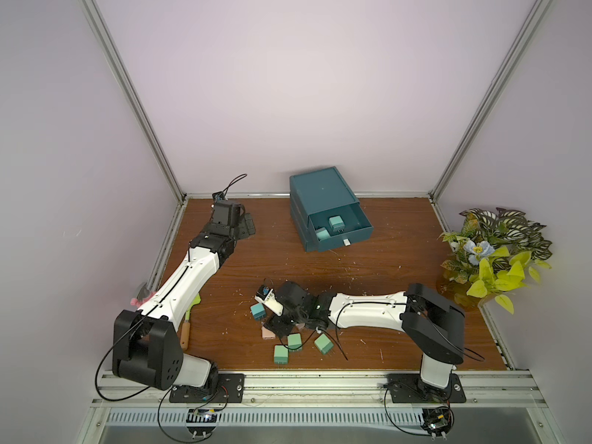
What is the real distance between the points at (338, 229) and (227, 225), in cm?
39.8
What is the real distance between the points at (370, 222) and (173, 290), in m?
0.611
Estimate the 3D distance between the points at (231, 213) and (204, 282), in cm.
17.9
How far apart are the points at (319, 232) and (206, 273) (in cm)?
42.4
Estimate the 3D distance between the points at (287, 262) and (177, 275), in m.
0.545
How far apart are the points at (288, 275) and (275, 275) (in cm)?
4.9
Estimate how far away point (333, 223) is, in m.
0.895
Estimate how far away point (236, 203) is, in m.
0.686
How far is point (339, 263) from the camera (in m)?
1.013
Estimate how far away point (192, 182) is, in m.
1.231
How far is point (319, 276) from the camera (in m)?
0.969
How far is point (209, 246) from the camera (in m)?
0.595
